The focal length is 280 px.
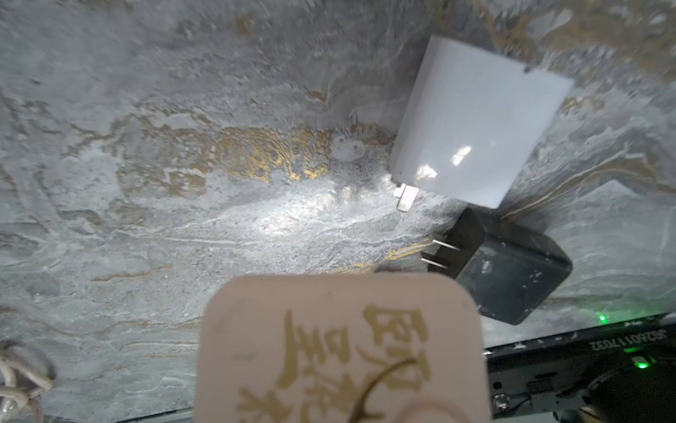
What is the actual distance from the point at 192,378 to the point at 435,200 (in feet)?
0.84

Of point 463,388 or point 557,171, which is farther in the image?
point 557,171

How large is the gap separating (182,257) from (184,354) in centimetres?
10.1

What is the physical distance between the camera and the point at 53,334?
0.23 meters

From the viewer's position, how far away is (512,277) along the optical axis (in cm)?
13.9

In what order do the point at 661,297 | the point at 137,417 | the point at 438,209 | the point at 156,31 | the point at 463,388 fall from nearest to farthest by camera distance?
the point at 463,388 < the point at 156,31 < the point at 438,209 < the point at 661,297 < the point at 137,417

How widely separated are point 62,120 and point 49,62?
0.03 metres

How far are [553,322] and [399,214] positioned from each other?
14.2cm

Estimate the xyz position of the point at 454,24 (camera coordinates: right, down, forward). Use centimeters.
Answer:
(4.7, -7.0, 11.4)

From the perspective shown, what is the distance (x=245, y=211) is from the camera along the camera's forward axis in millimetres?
164

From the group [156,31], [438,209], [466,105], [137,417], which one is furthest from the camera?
[137,417]

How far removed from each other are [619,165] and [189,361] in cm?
31.8

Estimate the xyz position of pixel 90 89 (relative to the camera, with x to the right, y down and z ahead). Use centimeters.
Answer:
(-11.8, -5.4, 13.7)

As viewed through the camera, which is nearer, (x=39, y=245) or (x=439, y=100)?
(x=439, y=100)

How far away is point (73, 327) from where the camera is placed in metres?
0.23

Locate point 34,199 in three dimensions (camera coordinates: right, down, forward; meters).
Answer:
(-0.180, -0.006, 0.169)

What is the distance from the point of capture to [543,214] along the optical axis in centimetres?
15.3

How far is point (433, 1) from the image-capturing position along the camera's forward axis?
0.365 ft

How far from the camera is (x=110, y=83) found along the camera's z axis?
5.33 inches

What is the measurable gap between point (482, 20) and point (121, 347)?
32.3 centimetres

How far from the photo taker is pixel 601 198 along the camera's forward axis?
0.15 metres

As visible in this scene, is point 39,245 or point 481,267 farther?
point 39,245

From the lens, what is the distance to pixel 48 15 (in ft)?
0.41
